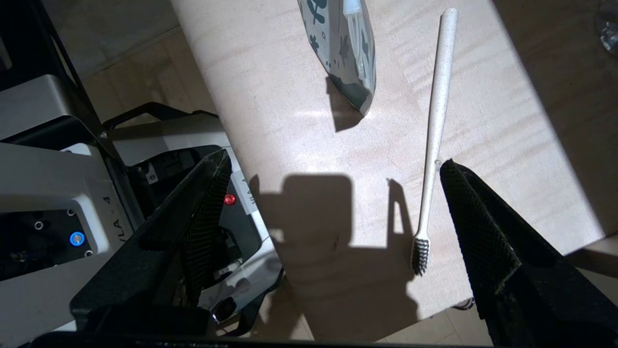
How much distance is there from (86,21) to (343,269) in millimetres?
1292

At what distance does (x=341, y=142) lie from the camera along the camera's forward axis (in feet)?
0.693

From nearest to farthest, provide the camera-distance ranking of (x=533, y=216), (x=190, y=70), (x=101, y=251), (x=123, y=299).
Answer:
(x=123, y=299), (x=533, y=216), (x=101, y=251), (x=190, y=70)

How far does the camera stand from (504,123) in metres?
0.210

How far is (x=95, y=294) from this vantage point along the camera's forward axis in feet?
0.203

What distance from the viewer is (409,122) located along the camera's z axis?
8.30 inches

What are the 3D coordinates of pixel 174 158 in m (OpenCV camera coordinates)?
(-0.340, -0.042, 0.760)

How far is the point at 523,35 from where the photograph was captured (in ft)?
0.702

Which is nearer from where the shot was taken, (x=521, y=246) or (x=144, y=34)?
(x=521, y=246)

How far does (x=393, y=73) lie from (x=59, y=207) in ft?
1.098

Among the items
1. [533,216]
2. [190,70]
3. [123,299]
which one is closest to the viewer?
[123,299]

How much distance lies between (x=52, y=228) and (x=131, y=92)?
2.614 feet

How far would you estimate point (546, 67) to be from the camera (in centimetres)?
21.2

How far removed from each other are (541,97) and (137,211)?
43.2 cm

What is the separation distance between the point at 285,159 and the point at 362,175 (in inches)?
2.09

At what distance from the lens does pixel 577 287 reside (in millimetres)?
67

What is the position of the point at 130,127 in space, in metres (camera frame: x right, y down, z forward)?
(-0.443, -0.115, 0.747)

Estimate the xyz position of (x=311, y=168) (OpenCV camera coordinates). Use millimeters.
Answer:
(-1, -4, 211)

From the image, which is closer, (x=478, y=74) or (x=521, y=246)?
(x=521, y=246)

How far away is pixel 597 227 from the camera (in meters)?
0.199

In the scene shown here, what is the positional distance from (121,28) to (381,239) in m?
1.204

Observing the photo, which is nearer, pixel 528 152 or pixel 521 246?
pixel 521 246

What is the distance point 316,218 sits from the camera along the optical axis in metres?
0.208
